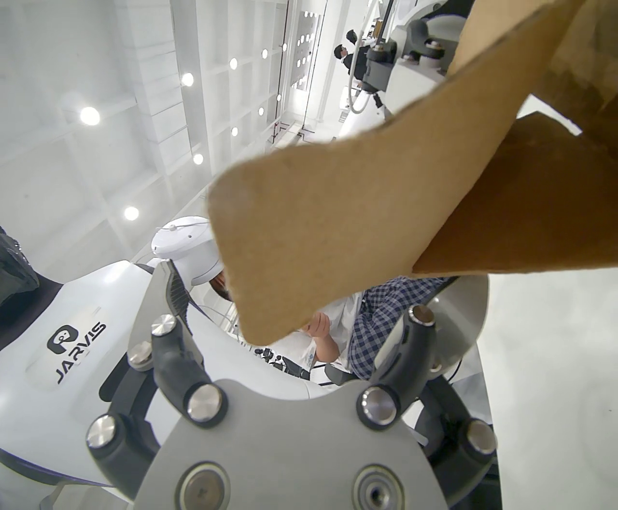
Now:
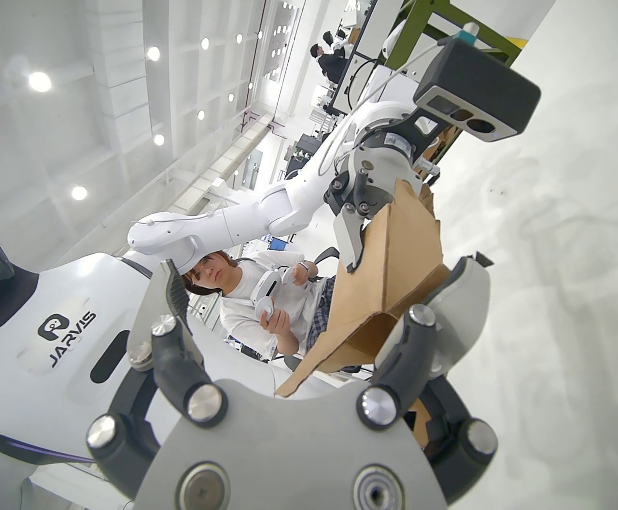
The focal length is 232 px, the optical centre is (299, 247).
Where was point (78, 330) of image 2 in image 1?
[86, 343]
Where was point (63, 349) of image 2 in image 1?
[70, 364]
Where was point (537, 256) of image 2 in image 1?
out of view
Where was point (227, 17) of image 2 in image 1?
[251, 35]
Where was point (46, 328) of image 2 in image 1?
[55, 341]
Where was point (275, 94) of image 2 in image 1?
[303, 102]
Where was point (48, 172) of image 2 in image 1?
[104, 196]
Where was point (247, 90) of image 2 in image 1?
[276, 102]
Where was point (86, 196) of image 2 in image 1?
[138, 216]
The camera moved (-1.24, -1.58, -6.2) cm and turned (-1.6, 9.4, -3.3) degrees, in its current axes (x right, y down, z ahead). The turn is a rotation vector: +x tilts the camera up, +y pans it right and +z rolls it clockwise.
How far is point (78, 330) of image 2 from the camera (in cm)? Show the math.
Match in image 1: (86, 343)
Lens distortion: too large to triangulate
Depth by eye ≈ 27.5 cm
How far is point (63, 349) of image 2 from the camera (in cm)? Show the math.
Match in image 1: (70, 364)
Lens distortion: too large to triangulate
Depth by eye ≈ 25.9 cm
